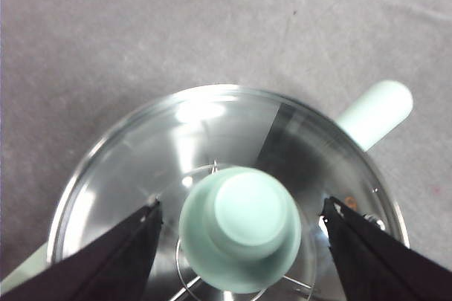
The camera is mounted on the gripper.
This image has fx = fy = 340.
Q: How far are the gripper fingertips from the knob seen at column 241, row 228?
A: 0.008 metres
